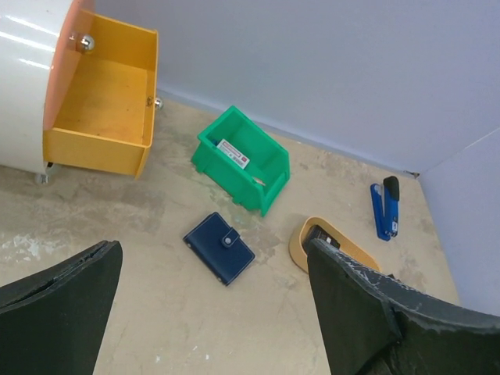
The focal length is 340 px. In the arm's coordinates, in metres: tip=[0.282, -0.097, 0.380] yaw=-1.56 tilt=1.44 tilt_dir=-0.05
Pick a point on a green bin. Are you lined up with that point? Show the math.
Green bin: pixel (254, 193)
Going straight down, the gripper lands at: (105, 356)
Error right in the image ≈ 0.192 m
Error up in the image ≈ 0.262 m
Image right, in the arm's axes = (cos(yaw), sin(yaw)) = (cos(-1.56), sin(-1.56)) = (0.011, -1.000)
Image up, in the arm's axes = (-sin(yaw), cos(yaw)) = (1.000, 0.011)
Move = error right · image right + error up · image up = 0.192 · (0.011, -1.000) + 0.262 · (1.000, 0.011) = (0.264, -0.189) m
Target = tip + move = (0.282, -0.097) + (0.264, -0.189) = (0.546, -0.286) m
Distance to move = √(0.264² + (-0.189)²) = 0.325 m
Lined up (within 0.02 m)? 0.325 ≥ 0.02, so no
